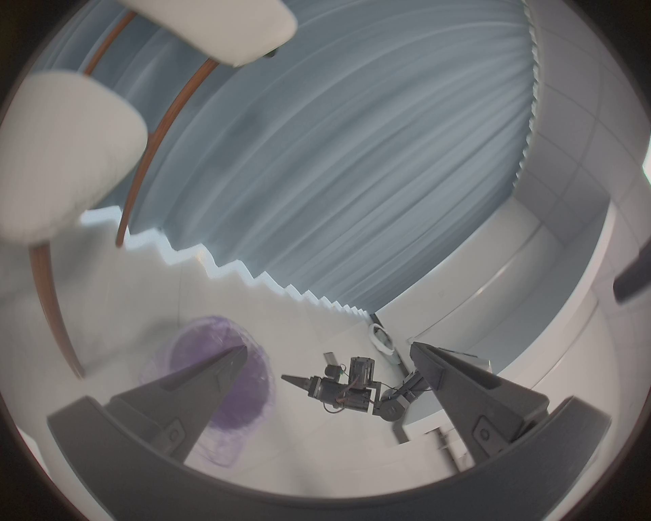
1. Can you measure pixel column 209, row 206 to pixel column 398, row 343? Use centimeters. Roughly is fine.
The distance is about 243 cm.
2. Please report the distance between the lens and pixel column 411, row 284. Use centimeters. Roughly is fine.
About 212 cm from the camera.
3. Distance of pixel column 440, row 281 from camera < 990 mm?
no
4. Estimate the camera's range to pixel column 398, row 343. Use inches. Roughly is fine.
I'd estimate 82 in.
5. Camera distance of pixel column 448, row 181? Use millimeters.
936 mm.
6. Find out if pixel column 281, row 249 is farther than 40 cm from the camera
yes
